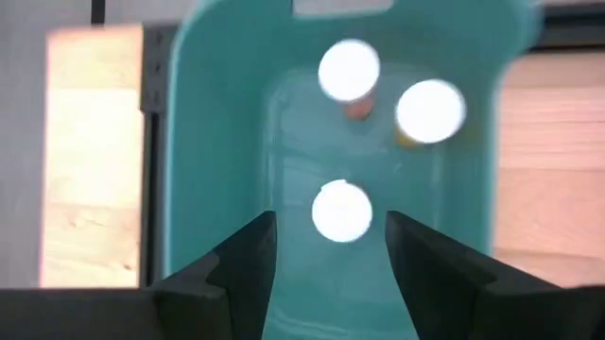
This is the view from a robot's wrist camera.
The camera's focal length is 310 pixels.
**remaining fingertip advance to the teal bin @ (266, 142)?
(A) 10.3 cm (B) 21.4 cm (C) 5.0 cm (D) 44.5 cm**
A

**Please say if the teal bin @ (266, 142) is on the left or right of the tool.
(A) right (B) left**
B

